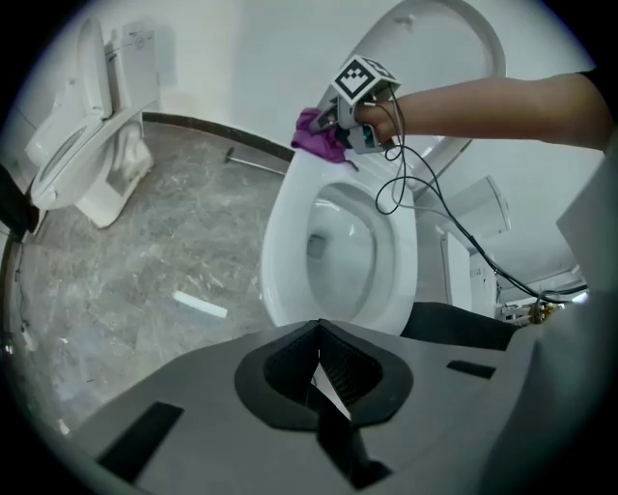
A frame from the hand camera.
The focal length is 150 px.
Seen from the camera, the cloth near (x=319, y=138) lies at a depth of 27.6 centimeters.
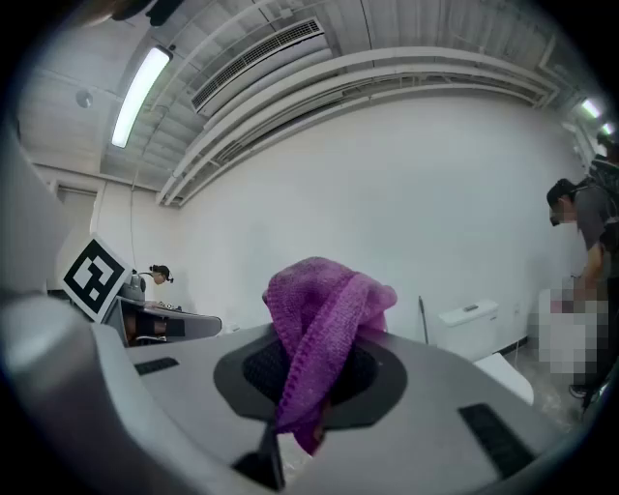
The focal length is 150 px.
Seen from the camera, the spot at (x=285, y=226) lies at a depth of 136.9 centimeters.
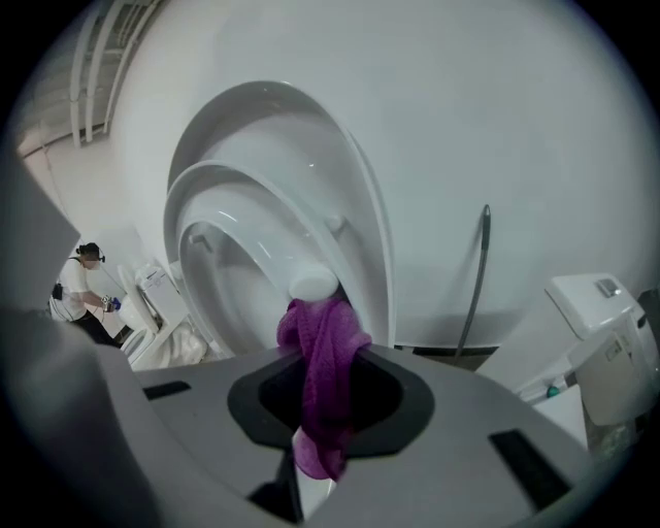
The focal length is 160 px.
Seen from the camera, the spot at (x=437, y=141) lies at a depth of 28.1 centimeters.
